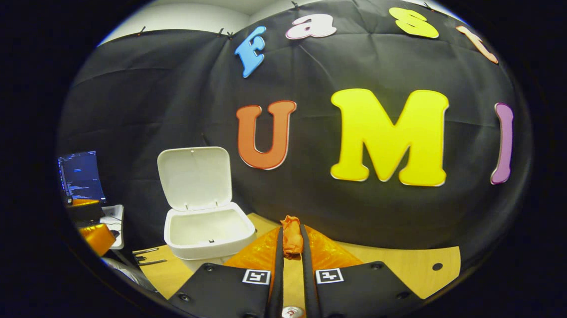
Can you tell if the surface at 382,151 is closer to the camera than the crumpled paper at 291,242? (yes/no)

No

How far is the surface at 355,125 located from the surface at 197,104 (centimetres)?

82.8 cm

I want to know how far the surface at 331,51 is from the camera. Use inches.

16.3 in

